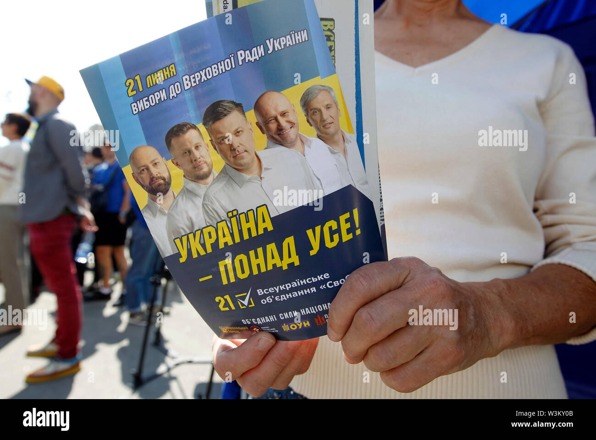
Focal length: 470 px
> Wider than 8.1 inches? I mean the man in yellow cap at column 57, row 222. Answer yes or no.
Yes
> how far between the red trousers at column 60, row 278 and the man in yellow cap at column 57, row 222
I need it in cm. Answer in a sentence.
The estimated distance from the man in yellow cap at column 57, row 222 to the red trousers at column 60, row 278 is 33.4 centimetres.
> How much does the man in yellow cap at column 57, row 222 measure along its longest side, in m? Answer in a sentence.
The estimated length of the man in yellow cap at column 57, row 222 is 1.772 metres.
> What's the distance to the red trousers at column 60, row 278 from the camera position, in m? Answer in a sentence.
The red trousers at column 60, row 278 sits 2.789 metres from the camera.
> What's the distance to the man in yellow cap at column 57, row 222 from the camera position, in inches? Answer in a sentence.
Relative to the camera, the man in yellow cap at column 57, row 222 sits at a depth of 108.9 inches.
